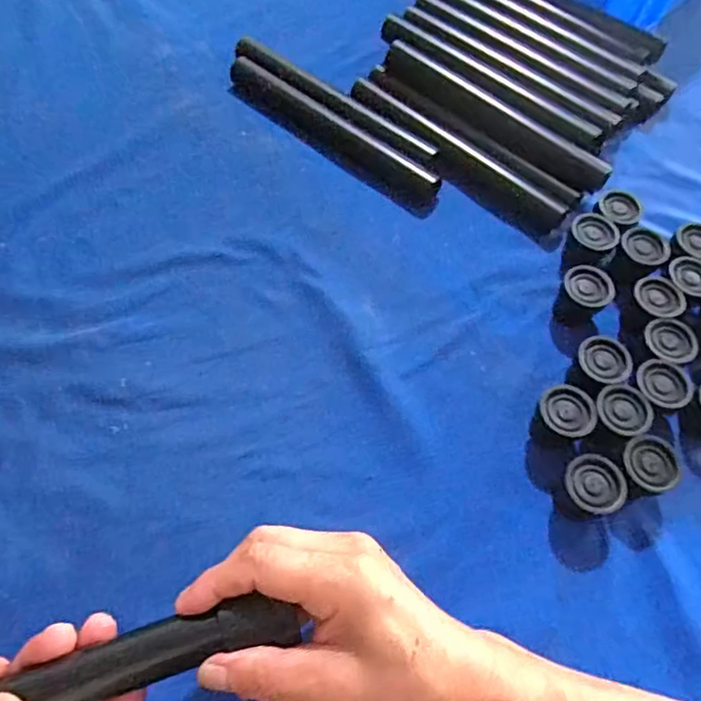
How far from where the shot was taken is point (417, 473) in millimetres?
377

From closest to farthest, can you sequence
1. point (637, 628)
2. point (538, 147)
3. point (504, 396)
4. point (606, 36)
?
point (637, 628) < point (504, 396) < point (538, 147) < point (606, 36)

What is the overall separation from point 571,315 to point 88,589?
14.49 inches

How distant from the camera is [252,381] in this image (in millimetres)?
411

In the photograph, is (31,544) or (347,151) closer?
(31,544)

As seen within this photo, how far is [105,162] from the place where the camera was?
19.54 inches

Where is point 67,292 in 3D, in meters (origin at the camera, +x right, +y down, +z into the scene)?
(-0.204, -0.042, 0.431)

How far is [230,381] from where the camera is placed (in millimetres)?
411

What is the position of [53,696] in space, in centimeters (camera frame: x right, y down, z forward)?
(-13.1, 15.2, 26.3)

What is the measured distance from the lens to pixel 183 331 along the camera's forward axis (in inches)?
16.67

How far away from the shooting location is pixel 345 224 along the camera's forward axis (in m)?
0.47

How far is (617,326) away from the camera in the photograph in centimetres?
44.8

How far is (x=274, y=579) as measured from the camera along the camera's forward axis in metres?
0.26

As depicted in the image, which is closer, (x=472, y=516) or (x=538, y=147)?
(x=472, y=516)

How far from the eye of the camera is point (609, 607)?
349 millimetres

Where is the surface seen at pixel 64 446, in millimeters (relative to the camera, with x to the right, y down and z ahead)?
(-182, 61, 378)

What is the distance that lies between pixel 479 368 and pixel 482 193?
6.27 inches

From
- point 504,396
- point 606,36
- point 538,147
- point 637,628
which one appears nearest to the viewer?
point 637,628

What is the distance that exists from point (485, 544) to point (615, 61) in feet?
1.43

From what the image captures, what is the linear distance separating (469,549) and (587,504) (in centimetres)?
7.5

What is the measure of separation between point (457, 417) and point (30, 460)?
0.901 ft

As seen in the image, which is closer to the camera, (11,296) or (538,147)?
(11,296)

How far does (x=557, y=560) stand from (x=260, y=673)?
0.640 feet
